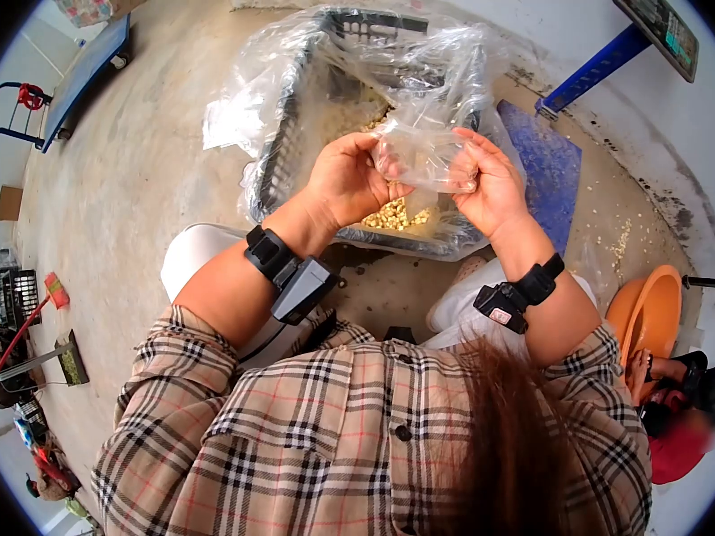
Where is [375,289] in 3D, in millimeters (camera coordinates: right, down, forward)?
(45, 54, 698)

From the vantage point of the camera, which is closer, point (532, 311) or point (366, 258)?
point (532, 311)

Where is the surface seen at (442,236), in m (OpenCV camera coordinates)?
(0.136, -0.050, 0.424)

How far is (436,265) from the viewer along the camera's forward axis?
2.254 ft

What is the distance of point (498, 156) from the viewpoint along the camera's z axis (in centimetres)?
25.2

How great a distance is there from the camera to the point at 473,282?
62.4 cm

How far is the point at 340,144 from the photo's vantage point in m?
0.248

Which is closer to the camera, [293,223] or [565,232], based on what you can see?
[293,223]

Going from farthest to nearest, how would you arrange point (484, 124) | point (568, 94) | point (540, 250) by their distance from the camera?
point (568, 94)
point (484, 124)
point (540, 250)

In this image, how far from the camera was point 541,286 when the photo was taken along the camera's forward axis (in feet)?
0.754

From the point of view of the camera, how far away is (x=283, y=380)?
177 mm

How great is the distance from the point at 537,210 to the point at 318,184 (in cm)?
59.0

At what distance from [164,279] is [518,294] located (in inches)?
17.19

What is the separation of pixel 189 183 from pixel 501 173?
2.680 ft

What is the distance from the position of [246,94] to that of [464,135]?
50.8 cm

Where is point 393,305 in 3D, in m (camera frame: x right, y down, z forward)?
(0.091, 0.096, 0.696)

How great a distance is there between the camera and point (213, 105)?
667 millimetres

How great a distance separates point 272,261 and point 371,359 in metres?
0.126

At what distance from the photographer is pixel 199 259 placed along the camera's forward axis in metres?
0.275

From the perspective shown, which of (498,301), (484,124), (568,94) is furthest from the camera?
(568,94)

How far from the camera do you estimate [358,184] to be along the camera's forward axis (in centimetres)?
28.0

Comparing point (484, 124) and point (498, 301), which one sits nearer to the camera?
point (498, 301)

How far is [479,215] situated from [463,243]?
0.464 feet
